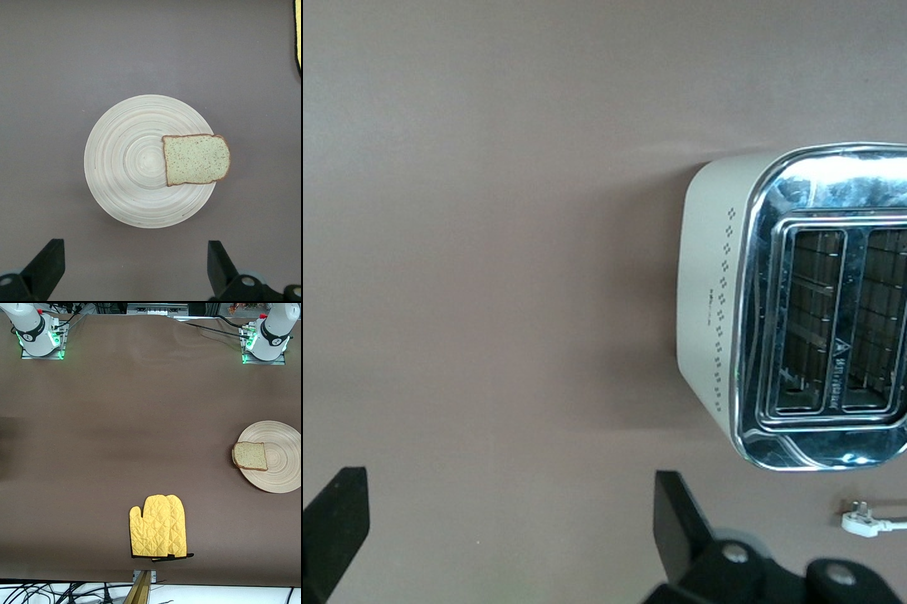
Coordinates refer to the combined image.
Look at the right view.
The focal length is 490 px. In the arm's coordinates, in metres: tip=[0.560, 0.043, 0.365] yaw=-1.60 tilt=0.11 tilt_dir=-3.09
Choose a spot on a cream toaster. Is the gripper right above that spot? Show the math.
Cream toaster: pixel (715, 315)
Going straight down, the gripper lands at: (531, 284)
Gap right in the picture ~ 0.153 m
Gap up in the picture ~ -0.005 m
Picture right, in the arm's axes = (cos(yaw), sin(yaw)) = (cos(-1.60), sin(-1.60)) = (-0.029, -1.000)
Picture up, in the arm's axes = (-sin(yaw), cos(yaw)) = (1.000, -0.029)
Move = gap right * picture right + gap up * picture up = 0.153 * (-0.029, -1.000) + (-0.005) * (1.000, -0.029) = (-0.009, -0.153) m
Goal = tip + move = (0.560, 0.043) + (-0.009, -0.153) = (0.551, -0.110) m
Distance to move = sqrt((-0.009)**2 + (-0.153)**2) = 0.153 m
Lined up (within 0.02 m)? 0.153 >= 0.02, so no
